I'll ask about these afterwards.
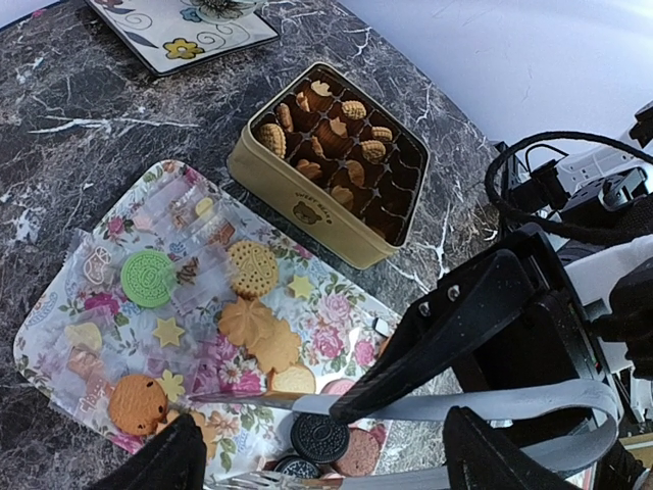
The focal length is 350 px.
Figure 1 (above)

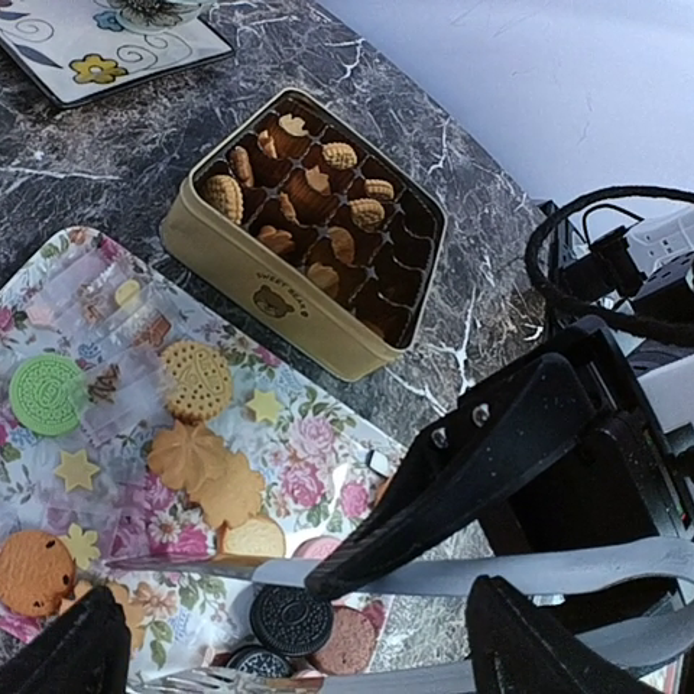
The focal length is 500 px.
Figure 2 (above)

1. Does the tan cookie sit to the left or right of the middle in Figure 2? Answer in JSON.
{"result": "left"}
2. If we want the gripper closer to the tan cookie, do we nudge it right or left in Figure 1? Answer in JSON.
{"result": "left"}
